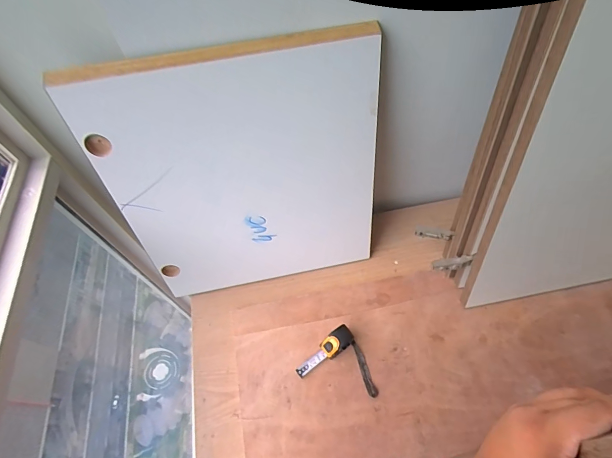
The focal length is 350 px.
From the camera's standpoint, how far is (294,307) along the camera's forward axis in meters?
0.72

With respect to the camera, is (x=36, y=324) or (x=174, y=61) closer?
(x=174, y=61)

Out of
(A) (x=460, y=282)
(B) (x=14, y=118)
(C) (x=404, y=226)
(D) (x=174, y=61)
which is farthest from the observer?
(C) (x=404, y=226)

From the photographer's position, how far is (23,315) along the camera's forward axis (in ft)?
1.52

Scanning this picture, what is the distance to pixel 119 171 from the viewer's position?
515 mm

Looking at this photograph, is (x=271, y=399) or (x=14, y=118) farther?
(x=271, y=399)

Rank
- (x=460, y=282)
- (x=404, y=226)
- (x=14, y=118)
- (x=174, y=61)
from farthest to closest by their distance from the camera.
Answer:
(x=404, y=226) > (x=460, y=282) > (x=14, y=118) > (x=174, y=61)

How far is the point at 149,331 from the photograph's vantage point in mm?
891

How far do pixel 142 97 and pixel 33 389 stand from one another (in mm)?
433

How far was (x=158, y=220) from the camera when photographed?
0.60 metres

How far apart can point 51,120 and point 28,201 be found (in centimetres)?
14.7

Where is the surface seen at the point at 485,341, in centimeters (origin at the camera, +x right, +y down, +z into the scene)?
(34.3, 21.6, 67.0)

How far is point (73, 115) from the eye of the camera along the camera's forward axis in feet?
1.51

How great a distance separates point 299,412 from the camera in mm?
632

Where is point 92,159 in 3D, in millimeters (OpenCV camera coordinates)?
(-298, -98, 490)

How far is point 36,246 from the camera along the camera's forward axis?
50.9 centimetres

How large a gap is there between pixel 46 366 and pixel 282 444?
39.5cm

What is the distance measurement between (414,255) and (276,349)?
0.36 m

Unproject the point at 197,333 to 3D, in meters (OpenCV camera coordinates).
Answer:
(-0.222, 0.215, 0.719)

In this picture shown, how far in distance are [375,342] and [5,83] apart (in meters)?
0.72

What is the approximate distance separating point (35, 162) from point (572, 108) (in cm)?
86.4

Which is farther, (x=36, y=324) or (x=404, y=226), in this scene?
(x=404, y=226)

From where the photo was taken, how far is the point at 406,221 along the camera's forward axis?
0.83 meters
